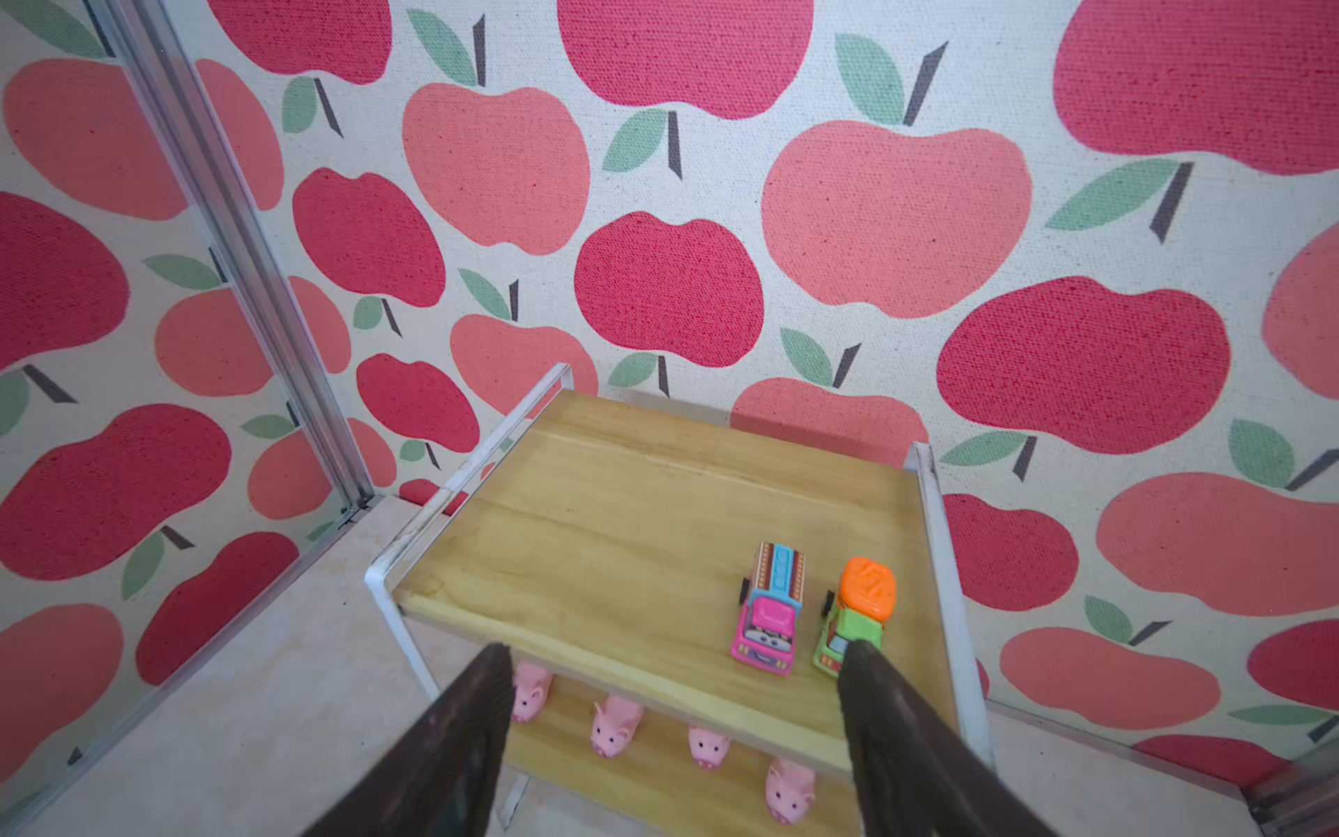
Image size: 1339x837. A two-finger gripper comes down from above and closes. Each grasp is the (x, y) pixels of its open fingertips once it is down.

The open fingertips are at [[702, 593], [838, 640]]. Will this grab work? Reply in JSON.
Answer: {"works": false, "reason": "blocked"}

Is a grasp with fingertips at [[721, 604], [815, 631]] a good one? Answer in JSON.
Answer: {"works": true}

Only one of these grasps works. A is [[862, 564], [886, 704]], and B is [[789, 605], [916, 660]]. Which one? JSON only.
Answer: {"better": "A", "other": "blocked"}

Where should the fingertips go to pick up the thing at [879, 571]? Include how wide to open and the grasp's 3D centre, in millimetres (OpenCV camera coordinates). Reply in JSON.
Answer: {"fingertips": [[812, 671], [897, 612]], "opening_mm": 60, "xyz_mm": [91, 114, 234]}

